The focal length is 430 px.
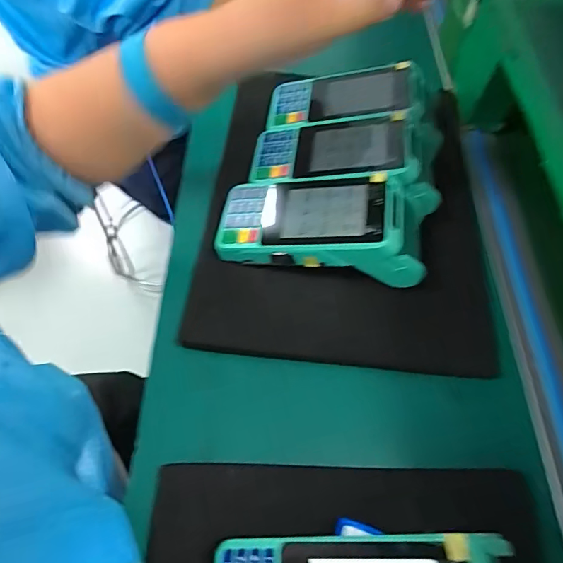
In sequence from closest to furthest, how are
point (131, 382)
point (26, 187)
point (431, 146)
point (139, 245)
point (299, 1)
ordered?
point (299, 1), point (26, 187), point (431, 146), point (131, 382), point (139, 245)

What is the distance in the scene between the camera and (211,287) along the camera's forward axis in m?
0.360

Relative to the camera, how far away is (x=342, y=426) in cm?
31.2

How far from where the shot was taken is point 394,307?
1.150ft

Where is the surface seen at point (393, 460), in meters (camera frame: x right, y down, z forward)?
(0.078, 0.124, 0.298)

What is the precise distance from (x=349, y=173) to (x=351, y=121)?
7.2 centimetres

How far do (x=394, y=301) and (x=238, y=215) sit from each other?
0.150m

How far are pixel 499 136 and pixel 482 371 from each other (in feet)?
0.940

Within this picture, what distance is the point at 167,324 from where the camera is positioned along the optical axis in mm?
347

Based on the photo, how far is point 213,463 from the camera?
0.293 m

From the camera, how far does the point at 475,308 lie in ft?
1.120

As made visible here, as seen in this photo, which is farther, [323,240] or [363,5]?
[323,240]

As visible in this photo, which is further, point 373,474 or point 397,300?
point 397,300

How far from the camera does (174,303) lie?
1.159 ft

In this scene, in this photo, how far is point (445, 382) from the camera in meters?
0.332

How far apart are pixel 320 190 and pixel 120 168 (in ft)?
0.524

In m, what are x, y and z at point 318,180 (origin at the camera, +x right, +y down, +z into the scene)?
(0.032, -0.088, 0.369)

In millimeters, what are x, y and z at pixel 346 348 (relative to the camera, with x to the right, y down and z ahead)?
(53, 54, 344)

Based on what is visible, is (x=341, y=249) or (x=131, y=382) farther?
(x=131, y=382)

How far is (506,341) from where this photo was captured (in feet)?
1.126

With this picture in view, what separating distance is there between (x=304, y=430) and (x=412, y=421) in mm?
80

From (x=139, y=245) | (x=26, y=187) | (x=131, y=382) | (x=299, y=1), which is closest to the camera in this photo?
(x=299, y=1)

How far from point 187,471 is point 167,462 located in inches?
0.60
